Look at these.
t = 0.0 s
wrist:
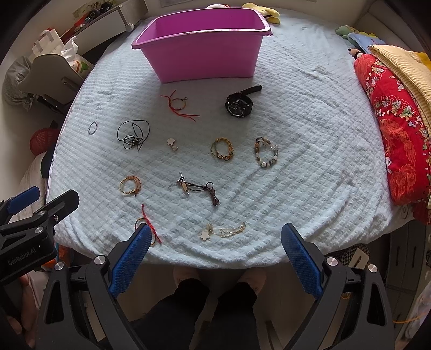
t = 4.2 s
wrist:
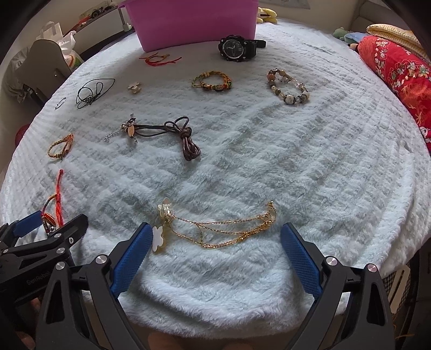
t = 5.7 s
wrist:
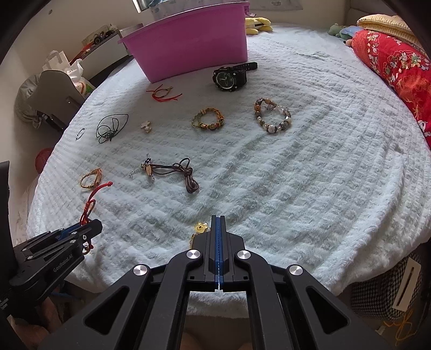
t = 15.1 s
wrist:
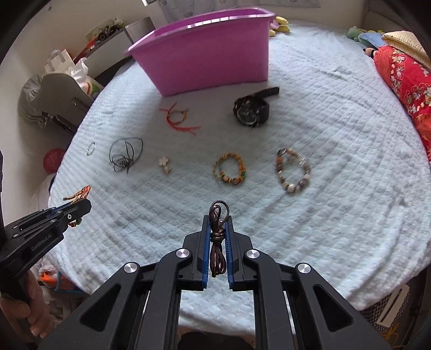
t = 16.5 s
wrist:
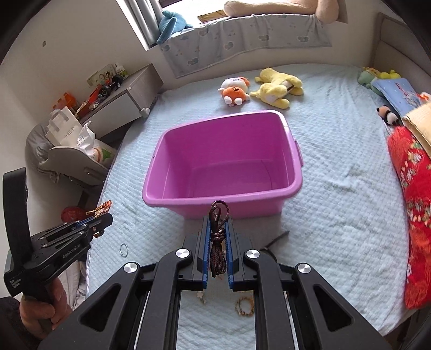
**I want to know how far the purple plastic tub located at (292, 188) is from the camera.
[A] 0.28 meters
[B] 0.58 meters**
[A] 0.28 meters

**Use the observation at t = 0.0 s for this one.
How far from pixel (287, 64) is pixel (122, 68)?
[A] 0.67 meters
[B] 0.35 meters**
[A] 0.67 meters

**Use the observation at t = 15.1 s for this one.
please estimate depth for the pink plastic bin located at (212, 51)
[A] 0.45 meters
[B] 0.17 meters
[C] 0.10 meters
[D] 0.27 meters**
[D] 0.27 meters

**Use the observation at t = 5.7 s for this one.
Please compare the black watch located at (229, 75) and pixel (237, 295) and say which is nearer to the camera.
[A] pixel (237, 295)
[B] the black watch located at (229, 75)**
[A] pixel (237, 295)

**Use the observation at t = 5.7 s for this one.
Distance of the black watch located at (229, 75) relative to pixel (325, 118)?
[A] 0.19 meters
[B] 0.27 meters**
[A] 0.19 meters

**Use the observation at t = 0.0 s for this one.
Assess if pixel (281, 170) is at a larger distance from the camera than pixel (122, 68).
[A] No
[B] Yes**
[A] No

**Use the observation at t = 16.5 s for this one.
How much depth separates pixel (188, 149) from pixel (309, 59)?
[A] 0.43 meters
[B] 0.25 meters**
[B] 0.25 meters

